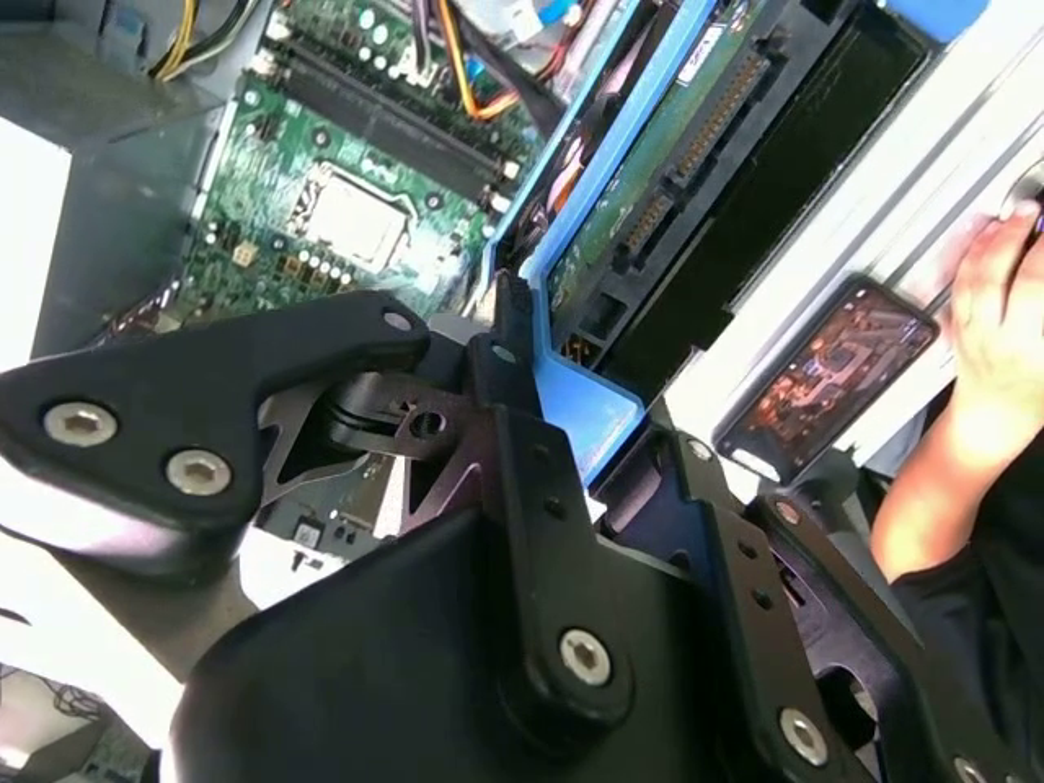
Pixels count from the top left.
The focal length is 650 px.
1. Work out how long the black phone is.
0.162 meters.
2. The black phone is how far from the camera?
0.446 meters.
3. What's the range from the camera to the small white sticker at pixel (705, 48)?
0.125 meters.
